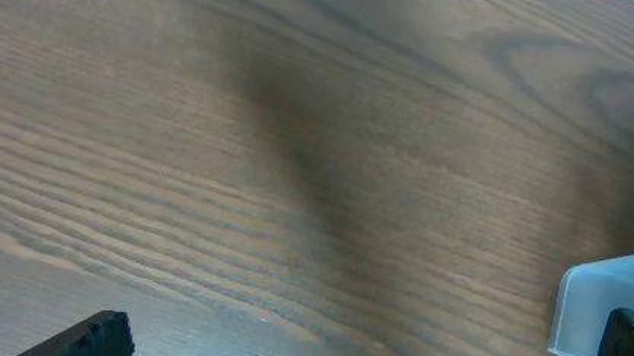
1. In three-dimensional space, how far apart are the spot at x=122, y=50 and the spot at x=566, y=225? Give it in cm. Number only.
35.0
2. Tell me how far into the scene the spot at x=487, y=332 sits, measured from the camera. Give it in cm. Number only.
34.5
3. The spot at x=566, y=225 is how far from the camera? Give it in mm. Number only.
367
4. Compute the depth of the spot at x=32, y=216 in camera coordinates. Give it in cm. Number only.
32.4
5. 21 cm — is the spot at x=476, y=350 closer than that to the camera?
No
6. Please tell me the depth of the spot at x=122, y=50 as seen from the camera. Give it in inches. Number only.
13.8
